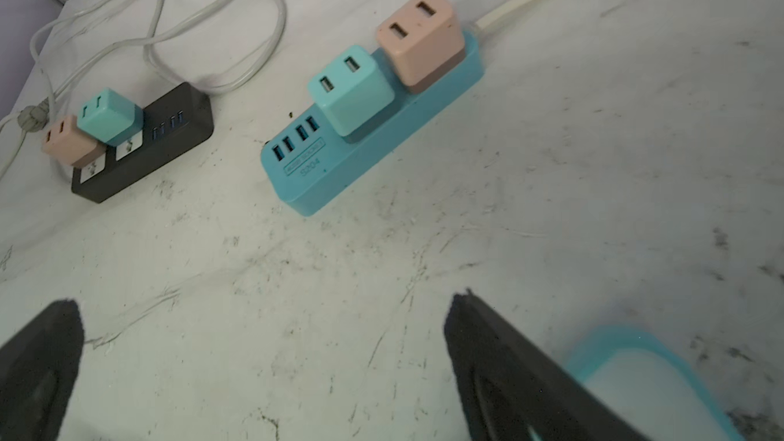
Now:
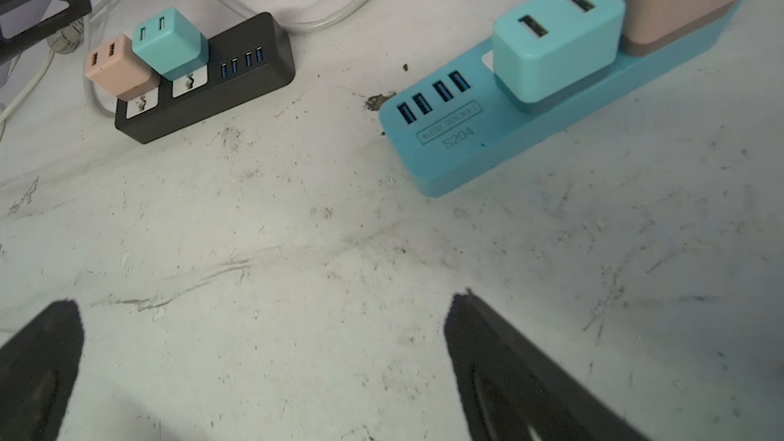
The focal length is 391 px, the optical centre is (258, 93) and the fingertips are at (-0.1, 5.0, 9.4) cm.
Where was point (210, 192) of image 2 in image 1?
[149, 237]
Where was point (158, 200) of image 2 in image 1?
[109, 250]
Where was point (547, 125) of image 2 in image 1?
[376, 149]
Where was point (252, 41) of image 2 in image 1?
[175, 107]
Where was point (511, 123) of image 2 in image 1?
[343, 152]
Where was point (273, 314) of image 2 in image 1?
[195, 331]
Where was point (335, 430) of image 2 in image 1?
[238, 417]
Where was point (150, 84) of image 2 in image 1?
[97, 151]
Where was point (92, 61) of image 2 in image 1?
[46, 138]
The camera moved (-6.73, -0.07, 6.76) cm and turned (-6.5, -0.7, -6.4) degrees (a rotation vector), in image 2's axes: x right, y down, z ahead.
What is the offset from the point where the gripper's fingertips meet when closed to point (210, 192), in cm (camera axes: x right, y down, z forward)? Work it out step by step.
Same point in image 1: (149, 237)
Lens distortion: small
Corrected for the turn = (149, 237) rotated by (6.5, 0.7, 6.4) degrees = (145, 176)
Shift in x = 145 − 210 = -65 px
Pixels from centre = 145 − 258 = -113 px
Depth = (focal length × move right − pixels from centre × move ahead) ÷ shift = (391 × (-6.73) − (-113) × 6.76) ÷ (-65) = (-2631.43 − (-763.88)) ÷ (-65) = -1867.55 ÷ (-65) = 28.7 cm
Right of the camera ≈ -3.6 cm
Down from the camera ≈ 6.8 cm
From the fingertips = (right, down, depth) − fingertips = (-3.6, 6.8, 28.7) − (-0.1, 5.0, 9.4) = (-3.5, 1.8, 19.3) cm
Would closing now pinch that exact spot? no
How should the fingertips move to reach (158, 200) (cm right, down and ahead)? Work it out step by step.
Same point in image 1: (109, 250)
Lens distortion: small
Corrected for the turn = (109, 250) rotated by (6.5, 0.7, 6.4) degrees = (106, 184)
Shift in x = 106 − 158 = -52 px
Pixels from centre = 106 − 258 = -152 px
Depth = (focal length × move right − pixels from centre × move ahead) ÷ shift = (391 × (-6.73) − (-152) × 6.76) ÷ (-52) = (-2631.43 − (-1027.52)) ÷ (-52) = -1603.91 ÷ (-52) = 30.8 cm
Right of the camera ≈ -7.9 cm
Down from the camera ≈ 7.9 cm
From the fingertips = (right, down, depth) − fingertips = (-7.9, 7.9, 30.8) − (-0.1, 5.0, 9.4) = (-7.8, 2.9, 21.4) cm
Would closing now pinch that exact spot? no
